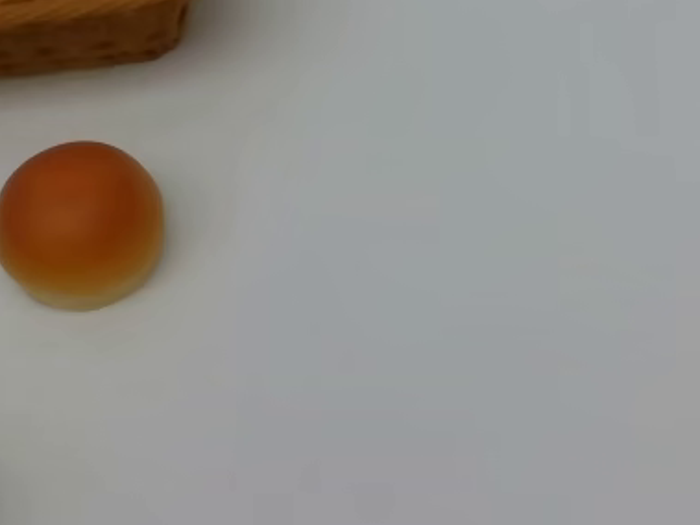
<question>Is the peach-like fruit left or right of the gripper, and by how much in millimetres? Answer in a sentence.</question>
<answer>Measured sideways from the fingers, the position of the peach-like fruit is 95 mm left.</answer>
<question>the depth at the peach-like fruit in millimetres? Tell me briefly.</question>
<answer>The scene depth at the peach-like fruit is 422 mm.</answer>
